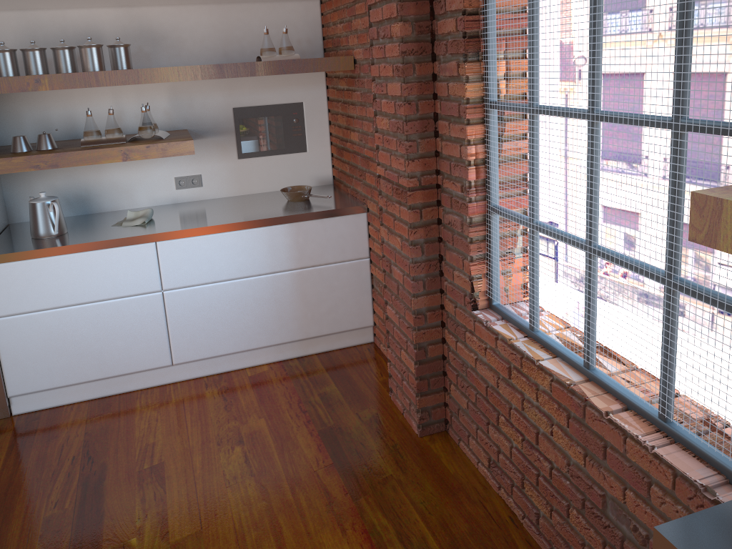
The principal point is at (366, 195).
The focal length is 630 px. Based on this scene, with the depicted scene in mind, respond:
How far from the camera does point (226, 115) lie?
157 inches

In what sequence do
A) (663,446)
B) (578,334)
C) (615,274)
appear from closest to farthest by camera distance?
(663,446)
(578,334)
(615,274)

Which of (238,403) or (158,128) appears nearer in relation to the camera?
(238,403)

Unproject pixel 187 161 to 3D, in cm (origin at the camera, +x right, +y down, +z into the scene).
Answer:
(-112, -21, 397)

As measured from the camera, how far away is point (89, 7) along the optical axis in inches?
143

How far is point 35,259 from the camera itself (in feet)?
10.3

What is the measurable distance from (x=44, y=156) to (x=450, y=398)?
7.46ft

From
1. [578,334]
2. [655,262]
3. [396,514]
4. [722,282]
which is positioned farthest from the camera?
[655,262]

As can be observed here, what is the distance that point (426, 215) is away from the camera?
2.66 m

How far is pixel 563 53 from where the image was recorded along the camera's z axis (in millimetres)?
6394

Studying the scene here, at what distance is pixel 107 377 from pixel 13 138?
4.42 feet

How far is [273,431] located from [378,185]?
49.8 inches

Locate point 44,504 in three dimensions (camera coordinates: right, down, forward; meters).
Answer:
(-1.31, 1.26, 2.57)

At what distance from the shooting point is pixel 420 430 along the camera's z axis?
2.86m

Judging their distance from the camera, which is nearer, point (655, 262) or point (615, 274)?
point (655, 262)

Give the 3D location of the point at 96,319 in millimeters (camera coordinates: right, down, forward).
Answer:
(-1406, 645, 3276)

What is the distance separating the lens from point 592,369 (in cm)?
194

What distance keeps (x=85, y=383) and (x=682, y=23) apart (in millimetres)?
3229

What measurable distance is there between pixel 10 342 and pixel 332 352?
1698 millimetres

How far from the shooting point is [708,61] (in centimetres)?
506

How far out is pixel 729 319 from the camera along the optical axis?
5.25 meters

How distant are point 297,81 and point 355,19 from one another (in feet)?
2.67

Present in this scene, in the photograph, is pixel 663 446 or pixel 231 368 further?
pixel 231 368
